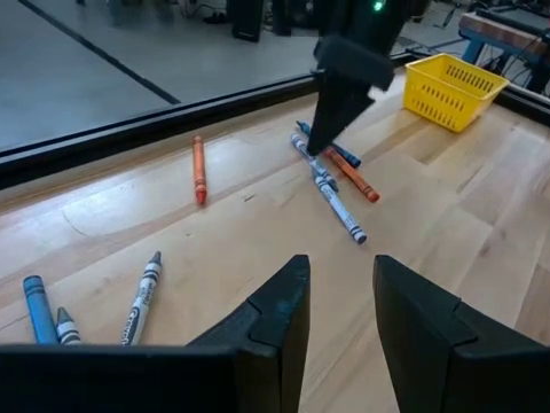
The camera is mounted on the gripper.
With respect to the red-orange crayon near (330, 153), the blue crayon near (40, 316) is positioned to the left in the frame.
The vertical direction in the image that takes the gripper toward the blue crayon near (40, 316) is down.
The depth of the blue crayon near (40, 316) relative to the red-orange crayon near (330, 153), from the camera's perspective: closer.
